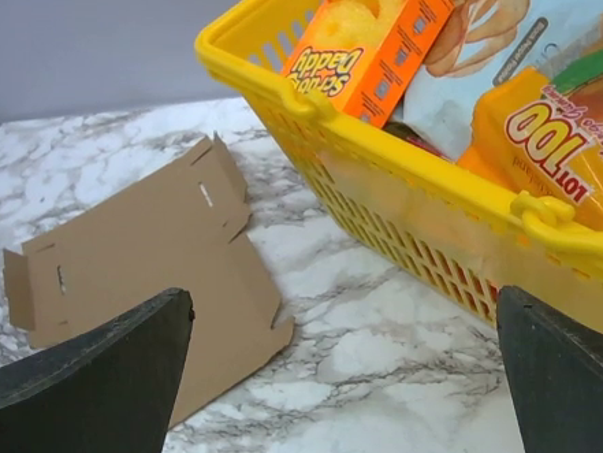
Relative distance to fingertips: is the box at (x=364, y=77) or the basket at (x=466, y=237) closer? the basket
